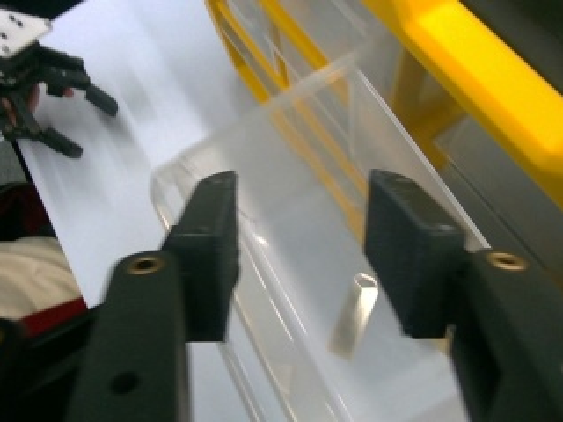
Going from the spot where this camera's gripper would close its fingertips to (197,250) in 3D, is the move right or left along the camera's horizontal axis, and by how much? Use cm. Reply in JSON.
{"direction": "left", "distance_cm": 2.4}

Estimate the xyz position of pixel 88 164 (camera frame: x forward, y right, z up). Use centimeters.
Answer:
(47.8, -24.4, 5.9)

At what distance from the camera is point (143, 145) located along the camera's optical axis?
1.555 ft

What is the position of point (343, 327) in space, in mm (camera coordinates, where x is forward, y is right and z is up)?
(375, 61, -115)

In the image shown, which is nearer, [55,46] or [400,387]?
[400,387]

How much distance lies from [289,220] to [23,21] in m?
0.322

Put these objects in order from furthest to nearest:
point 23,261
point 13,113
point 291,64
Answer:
point 23,261 → point 13,113 → point 291,64

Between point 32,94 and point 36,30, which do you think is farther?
point 32,94

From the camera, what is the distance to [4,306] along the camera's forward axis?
0.437 m

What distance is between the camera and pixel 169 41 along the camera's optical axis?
1.693 feet

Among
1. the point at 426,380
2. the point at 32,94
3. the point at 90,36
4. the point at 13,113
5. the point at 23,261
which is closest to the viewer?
the point at 426,380

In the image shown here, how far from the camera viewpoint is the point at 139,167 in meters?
0.465

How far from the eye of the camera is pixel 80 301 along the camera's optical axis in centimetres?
44.8

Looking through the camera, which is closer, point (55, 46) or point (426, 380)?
point (426, 380)

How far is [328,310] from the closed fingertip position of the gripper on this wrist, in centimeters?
28.8

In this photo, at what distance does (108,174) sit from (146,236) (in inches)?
3.97

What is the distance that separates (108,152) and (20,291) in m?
0.205

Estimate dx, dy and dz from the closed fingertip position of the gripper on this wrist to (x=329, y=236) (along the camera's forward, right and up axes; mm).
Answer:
(292, 44, -20)

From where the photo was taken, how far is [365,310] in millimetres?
377

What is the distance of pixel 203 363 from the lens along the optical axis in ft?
1.260

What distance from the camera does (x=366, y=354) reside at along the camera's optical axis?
36.5 centimetres

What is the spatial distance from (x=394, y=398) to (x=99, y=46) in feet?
1.877

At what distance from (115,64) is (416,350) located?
0.512m

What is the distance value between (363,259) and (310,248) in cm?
5.5

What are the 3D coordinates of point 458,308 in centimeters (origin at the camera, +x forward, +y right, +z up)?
(7.9, 3.6, -2.0)

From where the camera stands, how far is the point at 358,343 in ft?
1.212

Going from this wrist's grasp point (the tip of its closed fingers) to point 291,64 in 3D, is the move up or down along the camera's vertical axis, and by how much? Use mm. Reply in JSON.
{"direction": "up", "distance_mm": 108}
